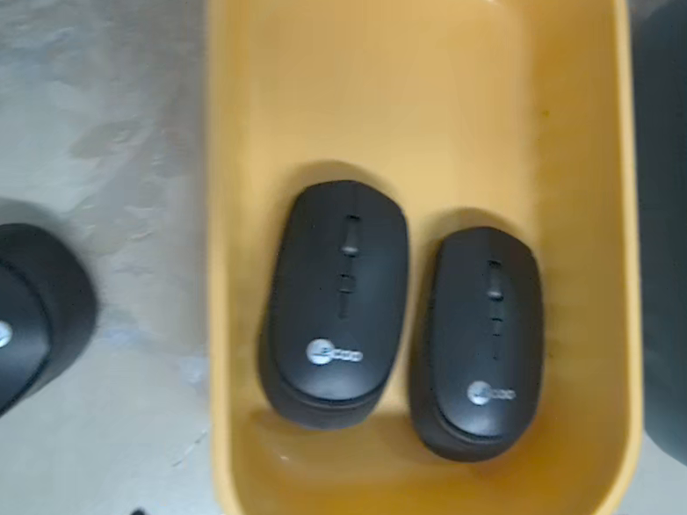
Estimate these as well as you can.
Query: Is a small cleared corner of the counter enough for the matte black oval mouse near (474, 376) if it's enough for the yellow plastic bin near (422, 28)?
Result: yes
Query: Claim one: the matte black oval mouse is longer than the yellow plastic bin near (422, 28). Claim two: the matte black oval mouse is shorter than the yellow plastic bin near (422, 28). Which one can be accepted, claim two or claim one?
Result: claim two
